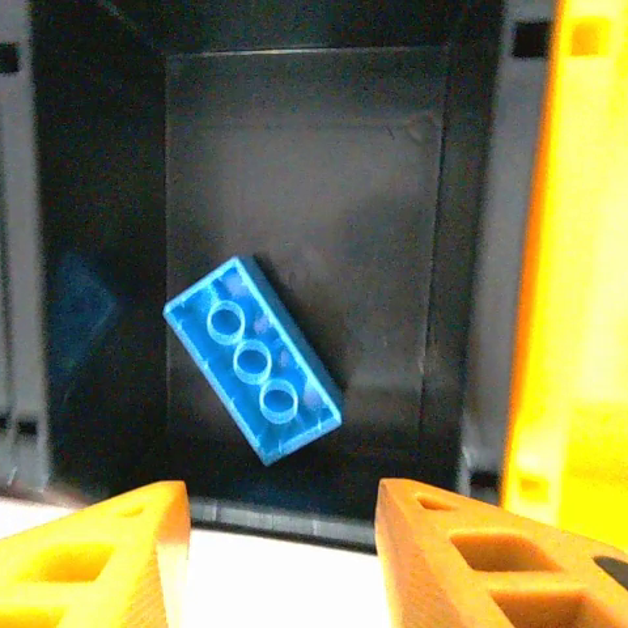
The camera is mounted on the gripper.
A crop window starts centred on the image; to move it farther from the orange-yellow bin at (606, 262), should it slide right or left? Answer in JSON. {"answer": "left"}
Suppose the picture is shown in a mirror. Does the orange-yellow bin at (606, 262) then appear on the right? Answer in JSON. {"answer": "no"}
